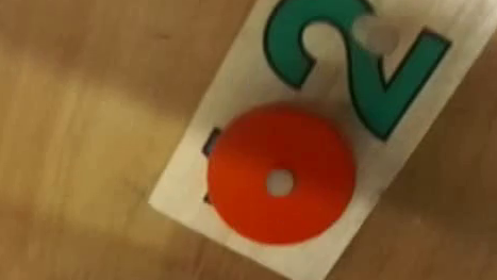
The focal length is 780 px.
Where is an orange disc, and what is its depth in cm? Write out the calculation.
Location: (280, 159)
Edge pixels: (208, 175), (355, 175)
Size in the image = 355 − 208 = 147 px
Real size ≈ 3.7 cm
Distance from the camera = focal length × real size / size in the image = 780 × 3.7 / 147 = 19.6 cm
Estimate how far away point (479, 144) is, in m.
0.207
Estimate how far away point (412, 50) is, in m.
0.198
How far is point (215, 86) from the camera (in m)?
0.208
